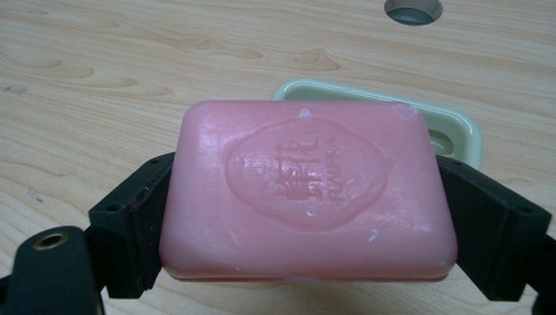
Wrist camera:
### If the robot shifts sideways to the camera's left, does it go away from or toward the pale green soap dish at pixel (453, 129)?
away from

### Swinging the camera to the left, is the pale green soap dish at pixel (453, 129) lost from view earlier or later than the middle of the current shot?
earlier

